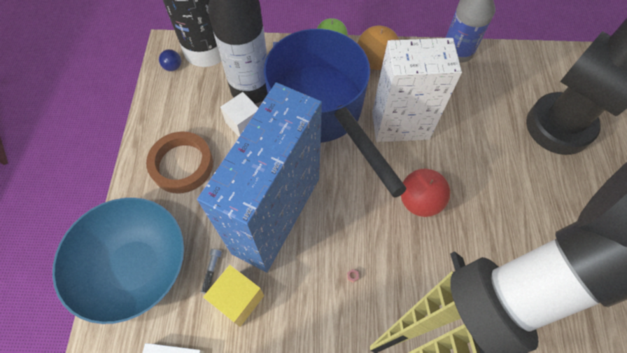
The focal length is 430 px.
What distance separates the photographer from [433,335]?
23.77 inches

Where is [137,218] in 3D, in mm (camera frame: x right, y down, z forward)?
(-269, 64, 656)

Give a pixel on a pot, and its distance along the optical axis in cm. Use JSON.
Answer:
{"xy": [333, 83], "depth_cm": 78.8}

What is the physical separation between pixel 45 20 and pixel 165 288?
1554mm

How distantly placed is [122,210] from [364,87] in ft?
1.362

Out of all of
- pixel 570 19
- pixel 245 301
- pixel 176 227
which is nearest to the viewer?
pixel 245 301

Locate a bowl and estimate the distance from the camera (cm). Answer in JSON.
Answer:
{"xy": [117, 260], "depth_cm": 64.5}

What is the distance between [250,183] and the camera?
46.5 centimetres

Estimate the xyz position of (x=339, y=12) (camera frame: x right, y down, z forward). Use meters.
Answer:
(0.103, -0.646, 1.693)

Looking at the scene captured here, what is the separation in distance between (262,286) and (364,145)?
254 millimetres

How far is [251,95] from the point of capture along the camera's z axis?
0.750 meters

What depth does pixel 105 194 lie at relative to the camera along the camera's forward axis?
1354 mm

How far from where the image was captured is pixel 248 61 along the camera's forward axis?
2.211 feet

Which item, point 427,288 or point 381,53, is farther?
point 381,53

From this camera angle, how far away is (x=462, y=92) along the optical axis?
0.785m

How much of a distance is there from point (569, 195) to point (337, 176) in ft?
1.237

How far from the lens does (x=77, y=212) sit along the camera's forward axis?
1327 mm

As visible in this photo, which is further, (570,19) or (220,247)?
(570,19)

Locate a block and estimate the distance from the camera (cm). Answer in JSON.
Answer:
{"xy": [238, 113], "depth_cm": 70.9}

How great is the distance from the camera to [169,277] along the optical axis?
619 mm
